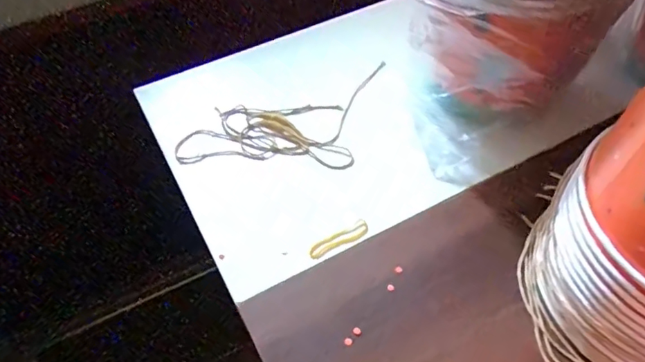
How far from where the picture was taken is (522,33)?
1.191 ft

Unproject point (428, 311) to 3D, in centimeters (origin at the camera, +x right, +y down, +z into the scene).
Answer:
(7.8, 9.6, 36.6)

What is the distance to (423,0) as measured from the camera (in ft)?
1.31

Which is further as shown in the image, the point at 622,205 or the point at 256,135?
the point at 256,135

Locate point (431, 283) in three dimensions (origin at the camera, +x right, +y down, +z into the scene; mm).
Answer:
(82, 78, 378)

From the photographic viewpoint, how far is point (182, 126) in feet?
1.97

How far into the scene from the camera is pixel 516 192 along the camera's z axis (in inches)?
16.61

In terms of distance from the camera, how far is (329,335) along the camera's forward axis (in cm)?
35.8

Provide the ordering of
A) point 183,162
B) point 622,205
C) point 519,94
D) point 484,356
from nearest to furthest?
1. point 622,205
2. point 484,356
3. point 519,94
4. point 183,162

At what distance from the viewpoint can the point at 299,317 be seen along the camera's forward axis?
0.37 m

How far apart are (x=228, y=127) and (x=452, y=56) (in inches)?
8.78

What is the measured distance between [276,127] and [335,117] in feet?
0.20

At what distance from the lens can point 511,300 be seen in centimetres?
36.8

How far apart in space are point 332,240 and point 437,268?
0.281 feet

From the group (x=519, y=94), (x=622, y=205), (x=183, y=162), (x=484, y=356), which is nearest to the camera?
(x=622, y=205)

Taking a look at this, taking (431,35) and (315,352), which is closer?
(315,352)

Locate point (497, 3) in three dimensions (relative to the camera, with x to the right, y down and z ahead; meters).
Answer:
(0.126, -0.127, 0.358)

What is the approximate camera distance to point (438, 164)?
1.493ft

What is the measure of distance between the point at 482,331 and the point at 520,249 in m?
0.08

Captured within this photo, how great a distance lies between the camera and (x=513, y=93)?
387 millimetres

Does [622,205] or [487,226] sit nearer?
[622,205]

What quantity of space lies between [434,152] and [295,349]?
0.22 metres

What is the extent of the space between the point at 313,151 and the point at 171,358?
22.0cm
